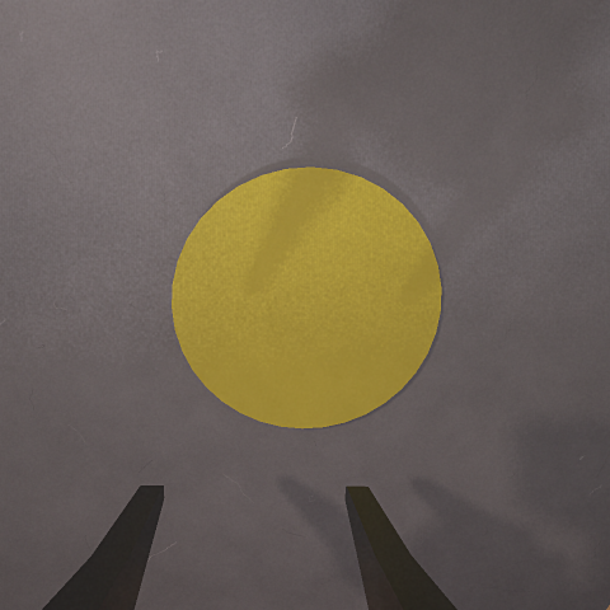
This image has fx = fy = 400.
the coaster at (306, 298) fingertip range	70 mm
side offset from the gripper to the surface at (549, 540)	right 136 mm
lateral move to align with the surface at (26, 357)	left 94 mm
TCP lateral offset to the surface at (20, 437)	left 102 mm
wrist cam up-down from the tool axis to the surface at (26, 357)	up 20 mm
